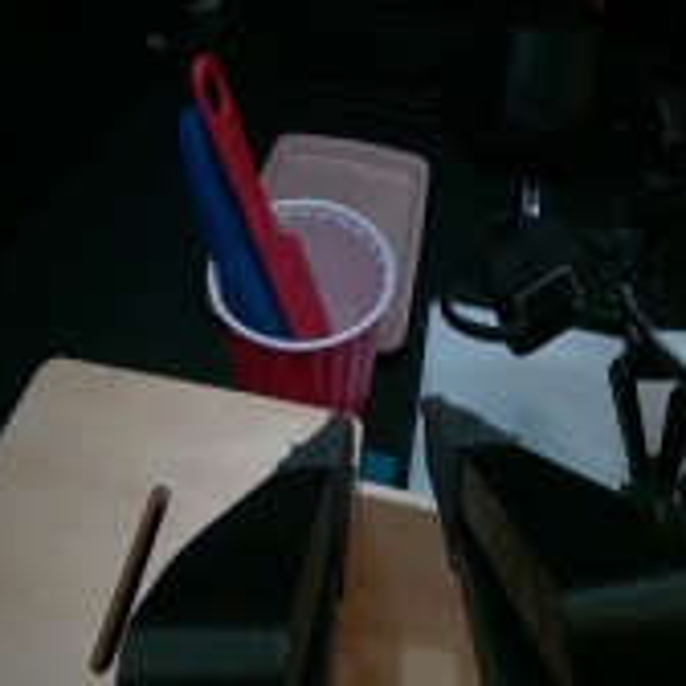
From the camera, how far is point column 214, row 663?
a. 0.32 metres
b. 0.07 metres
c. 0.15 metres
b. 0.07 metres
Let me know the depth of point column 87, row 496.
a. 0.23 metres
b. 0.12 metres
a. 0.23 metres
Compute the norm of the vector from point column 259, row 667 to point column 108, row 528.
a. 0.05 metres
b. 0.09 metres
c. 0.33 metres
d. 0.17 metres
d. 0.17 metres
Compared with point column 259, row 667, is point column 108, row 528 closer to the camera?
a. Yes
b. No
b. No
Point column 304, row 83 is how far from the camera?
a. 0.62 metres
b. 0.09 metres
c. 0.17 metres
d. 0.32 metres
a. 0.62 metres
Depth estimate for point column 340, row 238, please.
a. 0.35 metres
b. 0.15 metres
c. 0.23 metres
a. 0.35 metres
